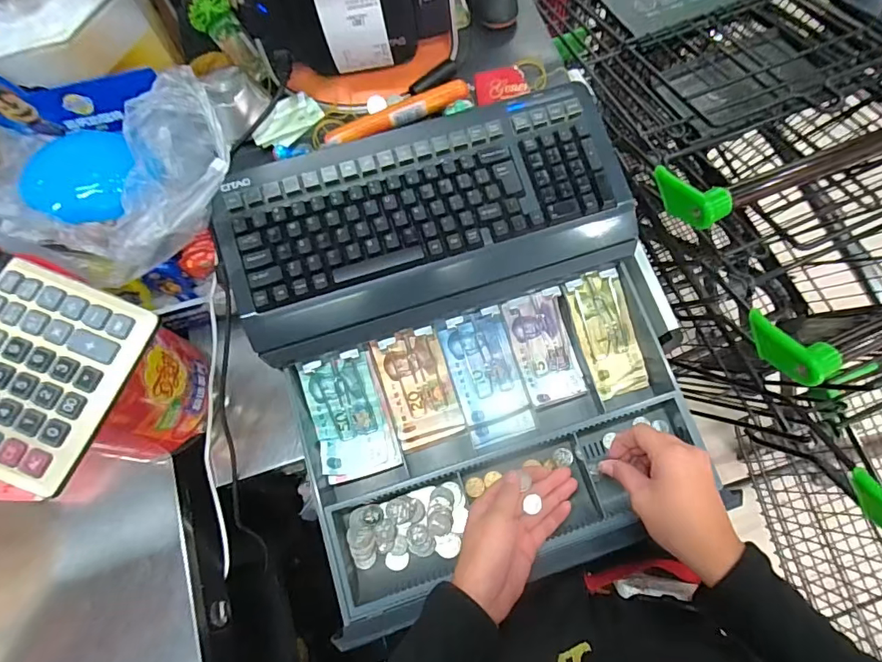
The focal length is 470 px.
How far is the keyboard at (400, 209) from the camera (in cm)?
48.8
